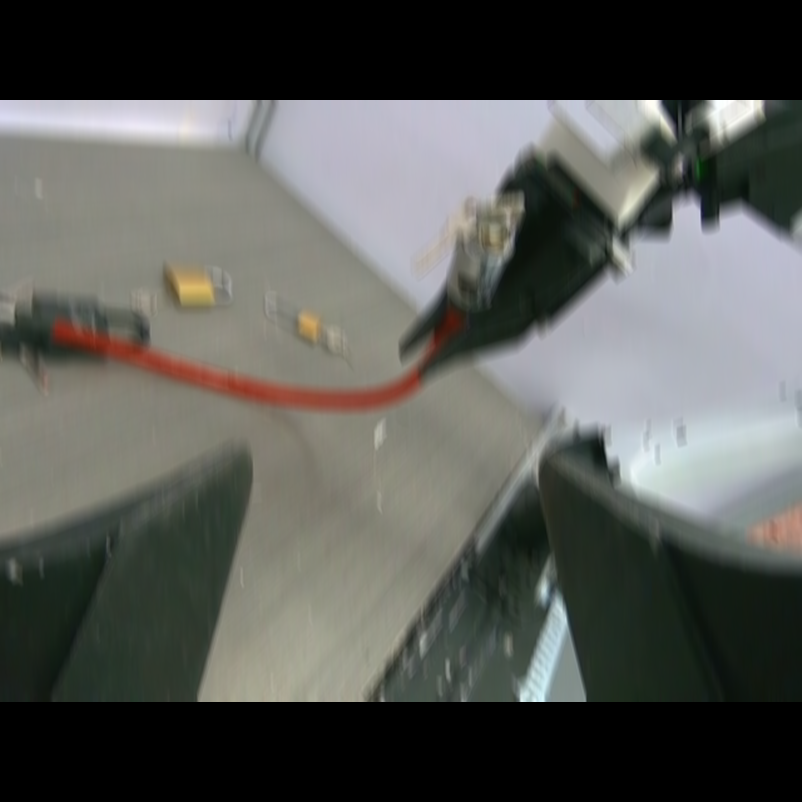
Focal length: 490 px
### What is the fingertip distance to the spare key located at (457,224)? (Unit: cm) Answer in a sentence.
Distance is 11.6 centimetres.

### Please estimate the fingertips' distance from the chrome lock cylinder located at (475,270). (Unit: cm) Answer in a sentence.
I estimate 11.3 centimetres.

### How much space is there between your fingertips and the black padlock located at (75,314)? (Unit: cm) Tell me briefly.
Around 39.8 centimetres, I'd say.

